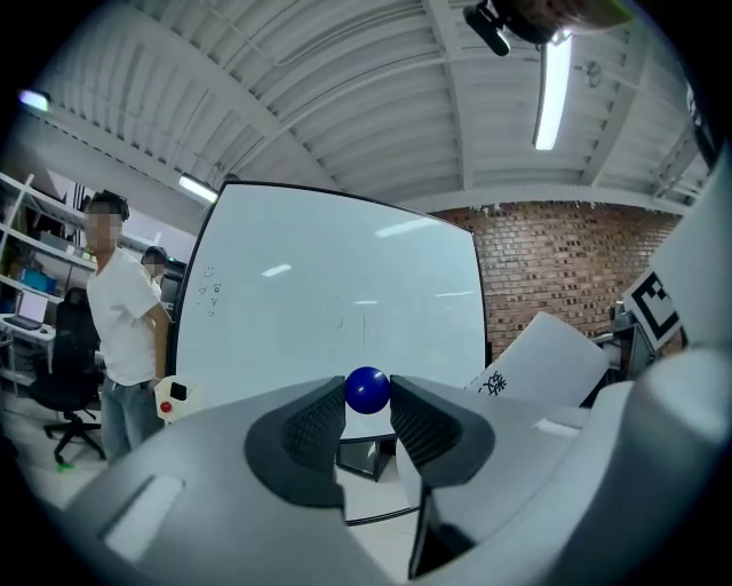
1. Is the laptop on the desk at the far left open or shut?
Open
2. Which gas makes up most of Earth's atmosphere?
Nitrogen
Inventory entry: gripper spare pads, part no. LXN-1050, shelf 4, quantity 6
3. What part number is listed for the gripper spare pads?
LXN-1050
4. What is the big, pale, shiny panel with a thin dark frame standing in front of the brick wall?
A whiteboard
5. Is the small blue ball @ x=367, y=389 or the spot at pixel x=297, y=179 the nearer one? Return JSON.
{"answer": "small blue ball @ x=367, y=389"}
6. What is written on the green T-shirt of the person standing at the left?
The T-shirt is white, not green
